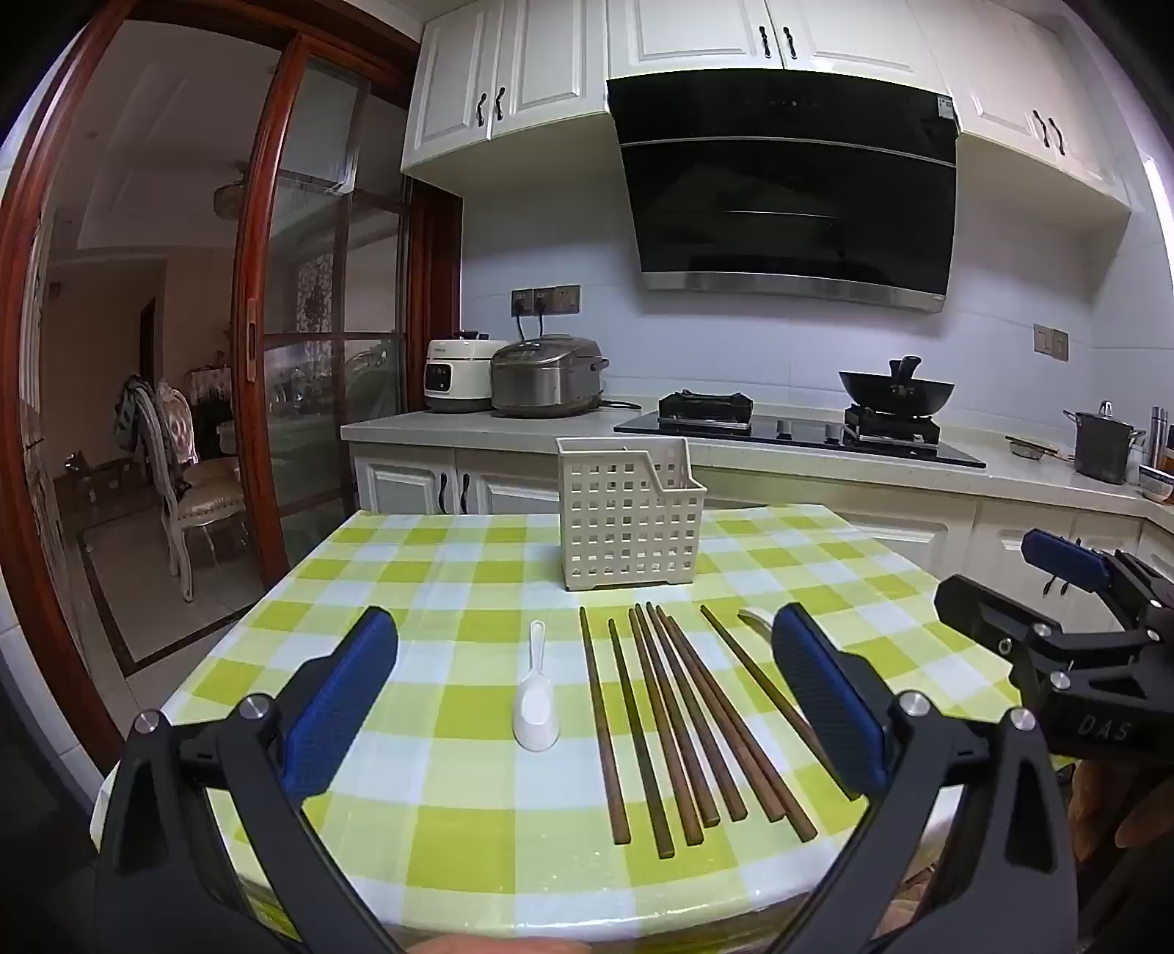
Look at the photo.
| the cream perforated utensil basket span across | 0.15 meters. |
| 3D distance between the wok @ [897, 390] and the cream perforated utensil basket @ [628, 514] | 0.74 meters. |
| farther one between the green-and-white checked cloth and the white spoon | The green-and-white checked cloth. |
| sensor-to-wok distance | 0.78 meters. |
